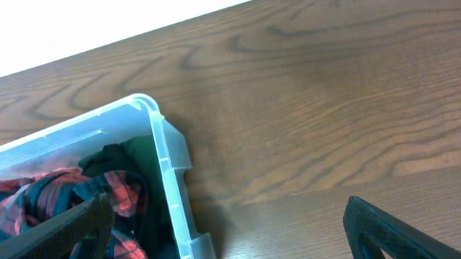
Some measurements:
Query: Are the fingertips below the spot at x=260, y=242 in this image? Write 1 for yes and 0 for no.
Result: 0
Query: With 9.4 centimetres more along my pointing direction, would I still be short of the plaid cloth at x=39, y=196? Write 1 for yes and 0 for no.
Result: 1
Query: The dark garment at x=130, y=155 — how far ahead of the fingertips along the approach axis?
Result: 9.7 inches
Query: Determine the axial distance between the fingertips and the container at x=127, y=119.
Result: 8.8 inches
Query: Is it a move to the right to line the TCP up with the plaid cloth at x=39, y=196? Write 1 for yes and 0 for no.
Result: 0
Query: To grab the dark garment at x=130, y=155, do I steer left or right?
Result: left
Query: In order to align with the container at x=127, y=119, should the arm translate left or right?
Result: left
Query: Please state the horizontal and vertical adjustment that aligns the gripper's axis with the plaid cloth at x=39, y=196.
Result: 8.0 inches left; 3.9 inches down
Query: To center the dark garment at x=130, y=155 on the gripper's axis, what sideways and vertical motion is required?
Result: 6.2 inches left; 4.8 inches down
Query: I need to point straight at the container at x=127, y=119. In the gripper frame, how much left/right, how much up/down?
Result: 5.5 inches left; 2.0 inches down
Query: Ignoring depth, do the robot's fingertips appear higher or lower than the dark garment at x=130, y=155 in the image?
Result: lower
